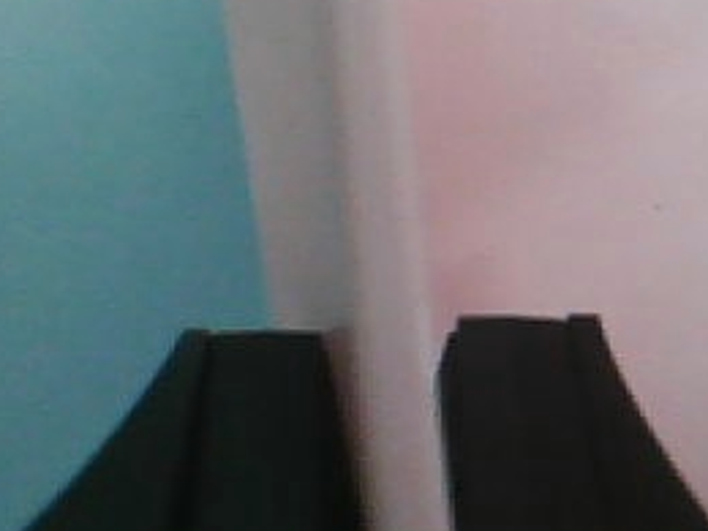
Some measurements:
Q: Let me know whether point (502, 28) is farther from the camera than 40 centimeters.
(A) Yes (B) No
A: B
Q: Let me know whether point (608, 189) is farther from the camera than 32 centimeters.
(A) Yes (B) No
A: B
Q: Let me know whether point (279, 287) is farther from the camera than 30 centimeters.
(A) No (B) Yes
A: A
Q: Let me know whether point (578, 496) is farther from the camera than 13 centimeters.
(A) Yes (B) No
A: B
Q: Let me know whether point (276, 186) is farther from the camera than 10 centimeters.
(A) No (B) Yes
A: B
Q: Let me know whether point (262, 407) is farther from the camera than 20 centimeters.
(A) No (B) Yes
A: A
